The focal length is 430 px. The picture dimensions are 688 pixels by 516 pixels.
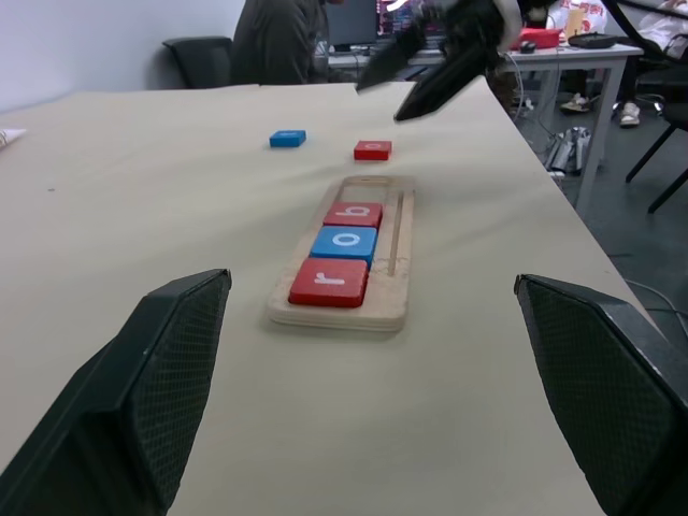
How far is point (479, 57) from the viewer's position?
0.279 m

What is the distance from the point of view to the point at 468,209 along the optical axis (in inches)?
11.09

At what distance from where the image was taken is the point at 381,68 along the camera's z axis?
328 millimetres

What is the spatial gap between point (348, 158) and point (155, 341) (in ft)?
1.116

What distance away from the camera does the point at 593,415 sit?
0.234 ft

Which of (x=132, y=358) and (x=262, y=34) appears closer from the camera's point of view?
(x=132, y=358)

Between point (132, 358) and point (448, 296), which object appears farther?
point (448, 296)

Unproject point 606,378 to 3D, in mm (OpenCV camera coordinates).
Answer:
(43, 20, 68)

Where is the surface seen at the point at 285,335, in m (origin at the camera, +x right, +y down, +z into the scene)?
(-0.025, 0.033, 0.184)

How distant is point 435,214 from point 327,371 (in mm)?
151

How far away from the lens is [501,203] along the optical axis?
286 mm

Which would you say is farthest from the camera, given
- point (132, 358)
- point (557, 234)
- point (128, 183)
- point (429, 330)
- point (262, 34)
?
point (262, 34)

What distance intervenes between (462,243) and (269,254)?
0.111 m

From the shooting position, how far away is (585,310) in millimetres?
75

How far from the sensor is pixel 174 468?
0.229 ft

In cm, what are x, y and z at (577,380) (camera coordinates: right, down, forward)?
(4.3, 2.2, 7.7)

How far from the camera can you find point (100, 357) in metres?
0.064

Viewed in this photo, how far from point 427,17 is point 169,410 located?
1.006 feet

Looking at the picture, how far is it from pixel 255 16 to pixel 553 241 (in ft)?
2.962

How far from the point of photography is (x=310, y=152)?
0.414 meters

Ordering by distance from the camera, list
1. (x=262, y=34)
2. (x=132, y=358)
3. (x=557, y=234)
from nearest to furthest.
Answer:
(x=132, y=358)
(x=557, y=234)
(x=262, y=34)

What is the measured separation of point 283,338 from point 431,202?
158mm
